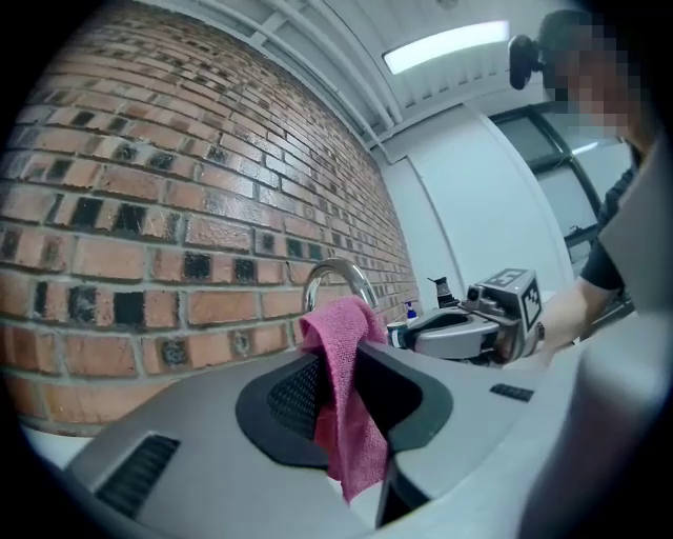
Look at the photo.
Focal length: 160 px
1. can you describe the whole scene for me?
a grey gripper with dark fingertips is holding a pink cloth in front of a curved metal faucet. a brick wall runs along the left, and on the right a person with a blurred-out face has a hand on another gripper-like device. behind them are a white wall, a dark-framed window or door and a white ceiling with a light.
2. In the actual world, point (196, 208) is how far from the faucet at (342, 266) in centimetres? Answer in a sentence.
A straight line from point (196, 208) to the faucet at (342, 266) would be 26.2 cm long.
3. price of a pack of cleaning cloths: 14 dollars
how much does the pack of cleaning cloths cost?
the pack costs 14 dollars.
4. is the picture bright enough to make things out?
yes, it's well lit, with a bright light on the ceiling.
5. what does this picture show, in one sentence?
a gripper holds a pink cloth near a faucet by a brick wall, while a person on the right handles a second gripper-like device.
